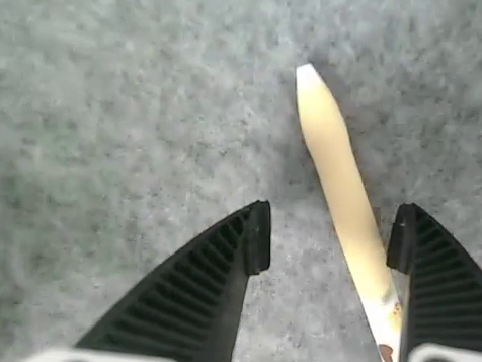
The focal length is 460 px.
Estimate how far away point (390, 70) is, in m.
0.12
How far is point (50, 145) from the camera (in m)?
0.13
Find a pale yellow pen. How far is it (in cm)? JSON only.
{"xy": [334, 157], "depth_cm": 12.4}
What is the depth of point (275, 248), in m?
0.14
